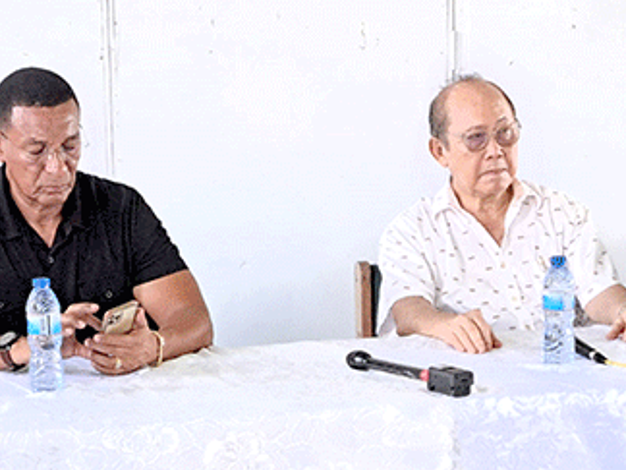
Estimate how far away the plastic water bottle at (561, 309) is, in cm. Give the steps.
Edges: (558, 255), (558, 364)
Real span: about 21.1 cm
Span in the image = 364 - 255 = 109 px
Focal length: about 1220 px
Depth = focal length * real span / span in the image = 1220 * 21.1 / 109 = 236.2 cm
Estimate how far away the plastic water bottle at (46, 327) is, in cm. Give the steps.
Edges: (41, 277), (47, 391)
Real span: about 21.0 cm
Span in the image = sqrt((47 - 41)^2 + (391 - 277)^2) = 114 px
Depth = focal length * real span / span in the image = 1220 * 21.0 / 114 = 224.7 cm
